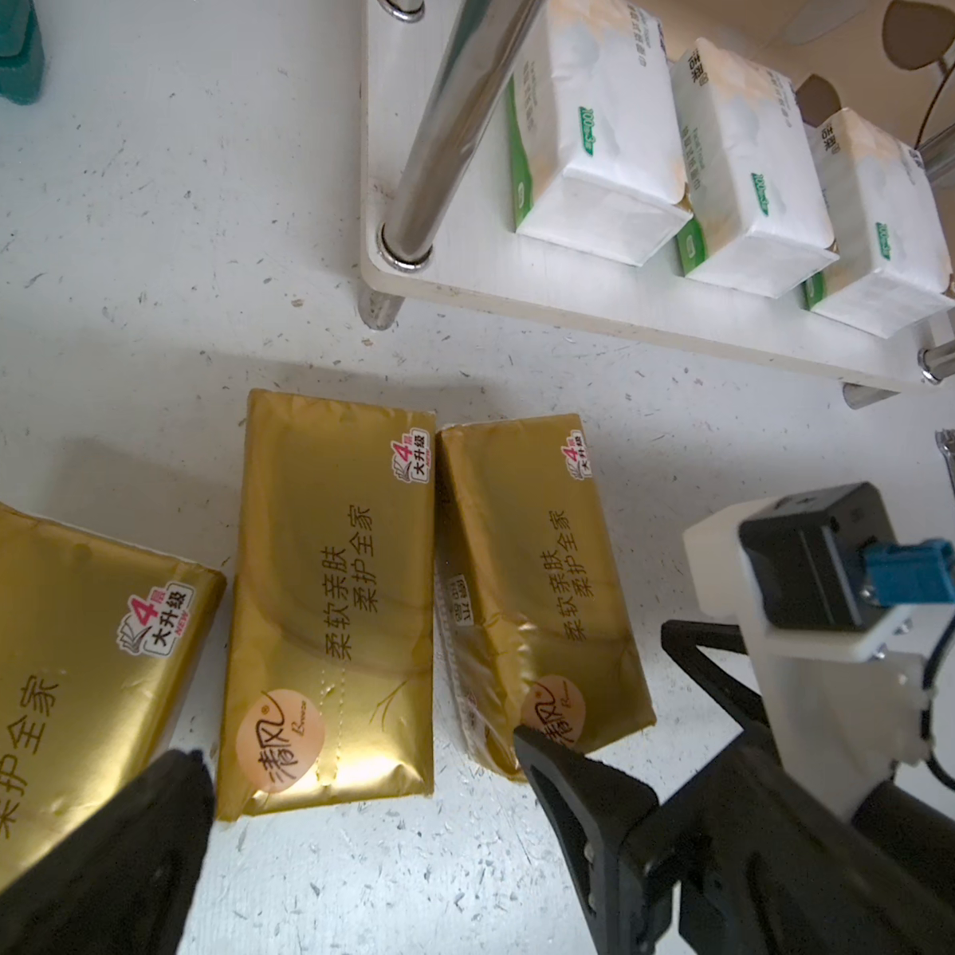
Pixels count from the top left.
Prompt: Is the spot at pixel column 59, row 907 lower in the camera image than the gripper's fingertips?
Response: yes

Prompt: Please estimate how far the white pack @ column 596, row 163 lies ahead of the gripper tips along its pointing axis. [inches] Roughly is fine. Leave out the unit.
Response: 9

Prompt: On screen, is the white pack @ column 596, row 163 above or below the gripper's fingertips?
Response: above

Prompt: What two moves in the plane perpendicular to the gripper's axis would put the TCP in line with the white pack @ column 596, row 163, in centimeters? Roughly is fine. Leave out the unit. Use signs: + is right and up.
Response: (7, 10)

